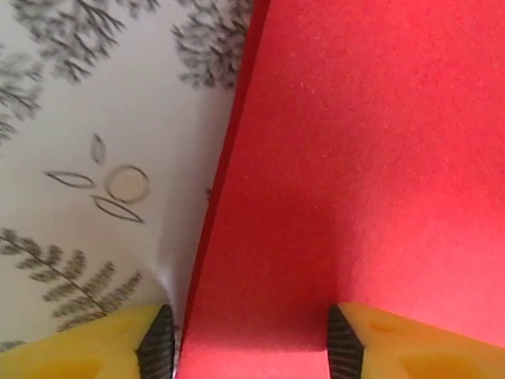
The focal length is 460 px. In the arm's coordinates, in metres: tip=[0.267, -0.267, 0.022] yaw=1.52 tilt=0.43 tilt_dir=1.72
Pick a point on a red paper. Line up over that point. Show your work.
Red paper: pixel (422, 163)
Going straight down, the gripper lands at: (251, 322)
Offset right in the picture: about 0.035 m
Offset up in the picture: about 0.031 m
Picture right, in the arm's axes = (cos(yaw), sin(yaw)) = (cos(1.52), sin(1.52)) = (0.051, 0.999)
Picture up, in the arm's axes = (-sin(yaw), cos(yaw)) = (-0.999, 0.051)
Move = offset right * picture right + offset up * picture up = 0.035 * (0.051, 0.999) + 0.031 * (-0.999, 0.051) = (-0.029, 0.037) m
Goal = tip + move = (0.267, -0.267) + (-0.029, 0.037) = (0.238, -0.230) m
Distance to move = sqrt((-0.029)^2 + 0.037^2) = 0.047 m
Lined up to begin with (within 0.02 m)? 0.047 >= 0.02, so no
